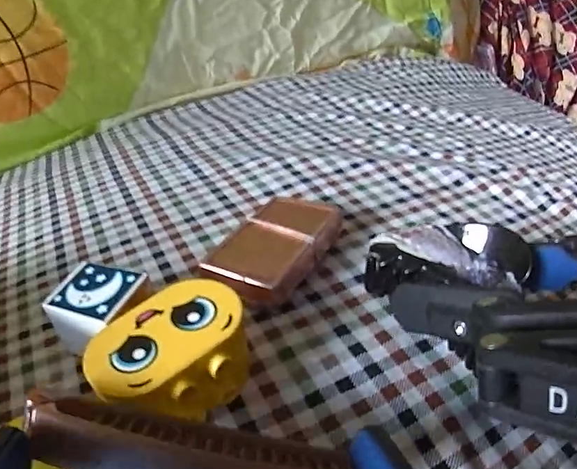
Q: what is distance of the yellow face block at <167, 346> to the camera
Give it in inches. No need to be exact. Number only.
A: 5
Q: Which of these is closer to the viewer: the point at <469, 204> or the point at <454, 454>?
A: point at <454, 454>
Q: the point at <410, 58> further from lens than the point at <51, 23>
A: yes
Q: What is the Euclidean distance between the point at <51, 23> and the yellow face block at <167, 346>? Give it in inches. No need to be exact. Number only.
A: 14
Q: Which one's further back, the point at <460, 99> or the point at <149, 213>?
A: point at <460, 99>
